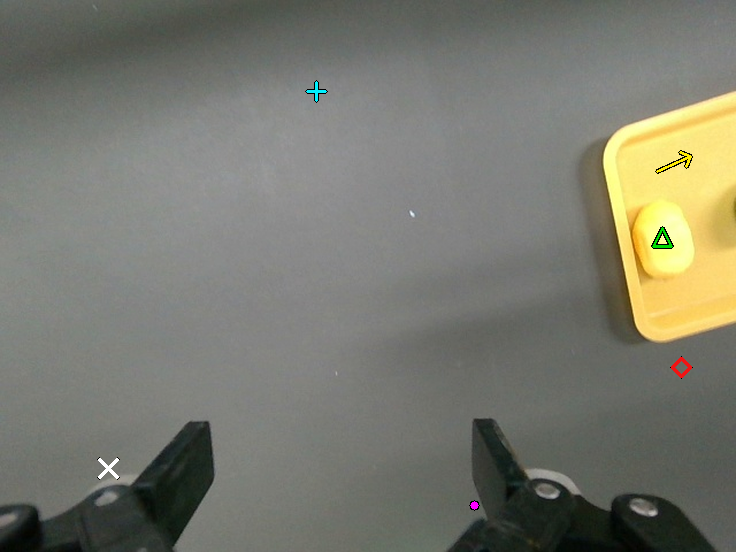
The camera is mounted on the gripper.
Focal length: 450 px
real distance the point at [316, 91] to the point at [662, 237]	432 millimeters
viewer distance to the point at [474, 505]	621 millimeters
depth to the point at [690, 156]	526 millimeters
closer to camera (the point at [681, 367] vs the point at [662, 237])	The point at [662, 237]
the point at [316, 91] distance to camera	515 millimeters
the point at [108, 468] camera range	611 millimeters
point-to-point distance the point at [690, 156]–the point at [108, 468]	852 millimeters
